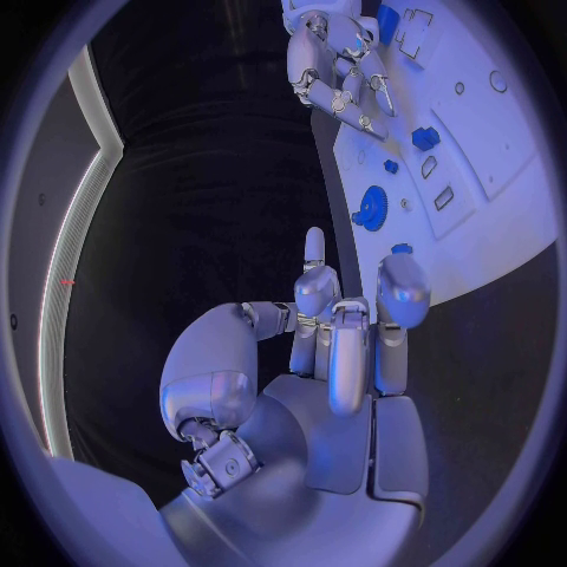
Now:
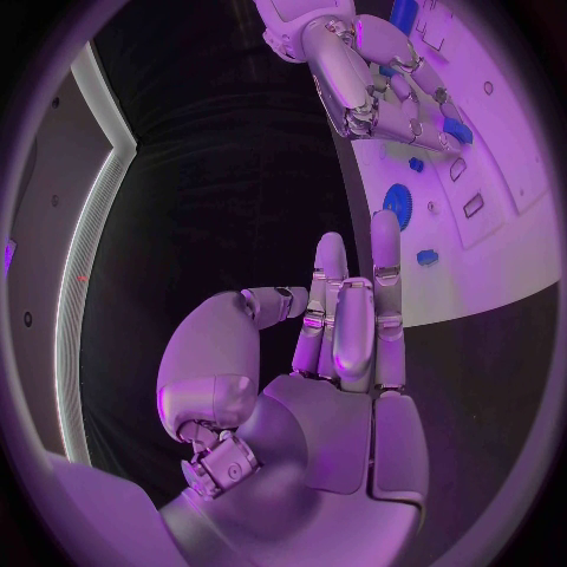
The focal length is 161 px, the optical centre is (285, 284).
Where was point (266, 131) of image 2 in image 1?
[253, 138]
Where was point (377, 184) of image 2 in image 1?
[355, 187]
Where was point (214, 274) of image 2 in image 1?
[199, 278]
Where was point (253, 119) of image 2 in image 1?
[240, 126]
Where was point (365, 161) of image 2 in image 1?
[345, 166]
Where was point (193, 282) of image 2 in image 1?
[178, 287]
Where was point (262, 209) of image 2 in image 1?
[248, 214]
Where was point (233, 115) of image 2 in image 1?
[221, 121]
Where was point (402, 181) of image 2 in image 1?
[378, 183]
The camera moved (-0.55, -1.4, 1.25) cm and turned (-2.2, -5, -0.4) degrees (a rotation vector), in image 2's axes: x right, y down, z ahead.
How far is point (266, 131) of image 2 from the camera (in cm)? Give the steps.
In image 1: (253, 138)
Lens distortion: too large to triangulate
Depth: about 83.8 cm
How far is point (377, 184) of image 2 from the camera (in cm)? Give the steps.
In image 1: (355, 187)
Lens distortion: too large to triangulate
Depth: about 25.2 cm
